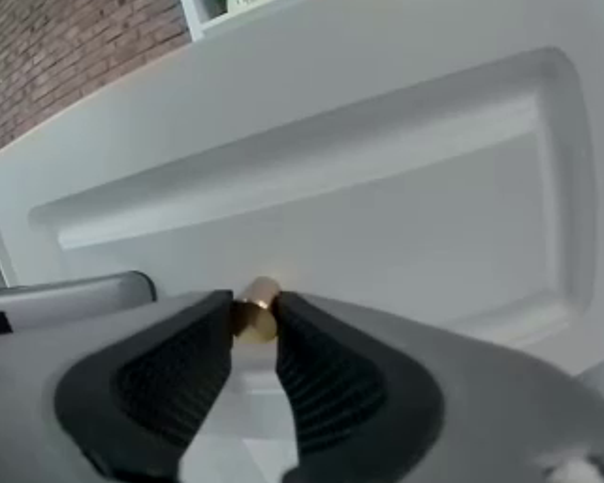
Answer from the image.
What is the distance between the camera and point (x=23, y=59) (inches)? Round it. 31 inches
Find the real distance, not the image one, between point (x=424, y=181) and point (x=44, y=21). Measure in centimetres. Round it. 167 centimetres
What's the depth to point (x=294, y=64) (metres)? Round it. 0.09 metres
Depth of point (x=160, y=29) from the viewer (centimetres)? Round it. 74 centimetres
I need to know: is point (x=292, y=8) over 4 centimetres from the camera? Yes
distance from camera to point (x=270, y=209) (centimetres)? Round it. 12 centimetres
